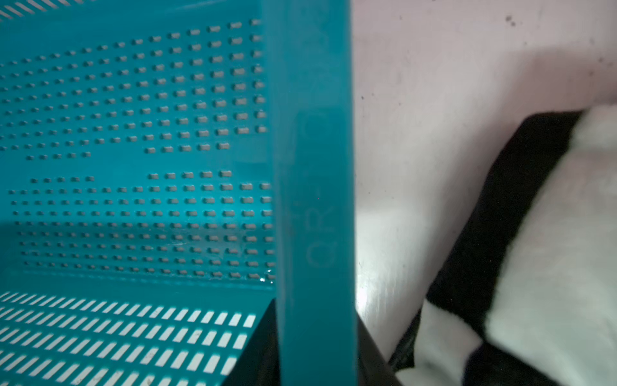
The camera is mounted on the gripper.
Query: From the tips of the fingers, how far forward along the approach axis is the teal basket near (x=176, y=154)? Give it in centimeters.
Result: 7.3
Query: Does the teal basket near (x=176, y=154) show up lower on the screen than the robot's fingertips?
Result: no
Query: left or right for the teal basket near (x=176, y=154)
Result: left
